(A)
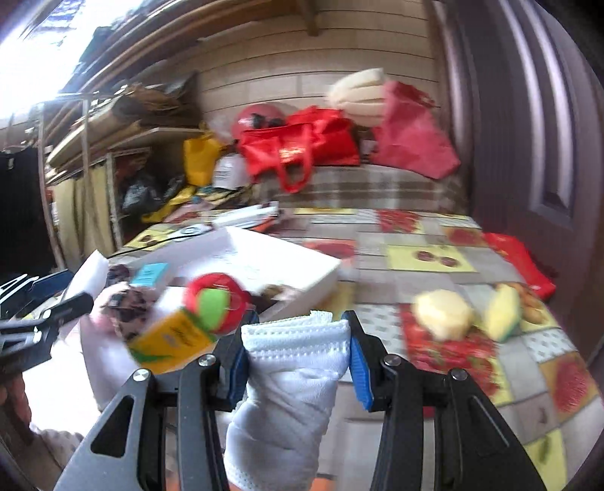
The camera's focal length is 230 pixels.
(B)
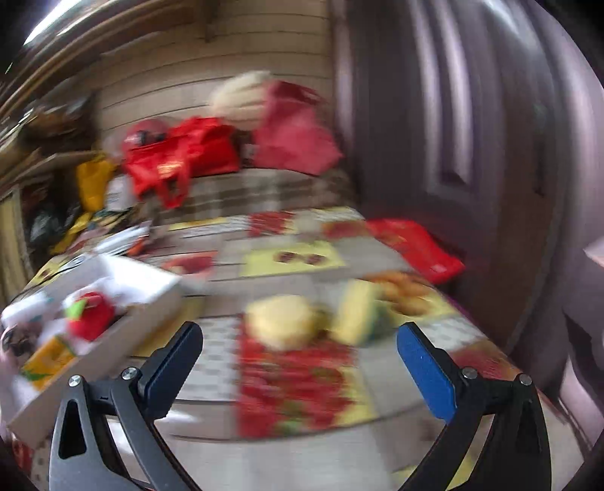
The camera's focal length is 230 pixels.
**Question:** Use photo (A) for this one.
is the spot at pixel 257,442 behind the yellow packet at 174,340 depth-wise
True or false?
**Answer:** False.

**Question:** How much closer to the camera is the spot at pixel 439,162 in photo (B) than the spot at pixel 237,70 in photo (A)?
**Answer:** 339 mm.

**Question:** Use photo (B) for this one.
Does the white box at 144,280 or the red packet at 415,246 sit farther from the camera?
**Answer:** The red packet.

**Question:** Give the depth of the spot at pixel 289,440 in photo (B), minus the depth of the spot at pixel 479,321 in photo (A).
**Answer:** -81 mm.

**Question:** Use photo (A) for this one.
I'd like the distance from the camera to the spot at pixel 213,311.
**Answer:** 196 mm.

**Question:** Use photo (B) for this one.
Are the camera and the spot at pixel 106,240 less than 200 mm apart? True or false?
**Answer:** False.

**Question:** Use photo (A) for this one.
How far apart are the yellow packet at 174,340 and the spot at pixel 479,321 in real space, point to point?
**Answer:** 321 mm.

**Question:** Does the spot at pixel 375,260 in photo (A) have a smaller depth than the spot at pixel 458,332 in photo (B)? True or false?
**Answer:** False.

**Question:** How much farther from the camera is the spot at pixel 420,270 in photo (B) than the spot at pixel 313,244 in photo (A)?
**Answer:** 99 mm.

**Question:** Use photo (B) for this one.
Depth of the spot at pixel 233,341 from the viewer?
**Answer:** 222 mm.

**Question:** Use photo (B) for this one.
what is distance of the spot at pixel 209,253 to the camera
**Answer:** 422 mm.

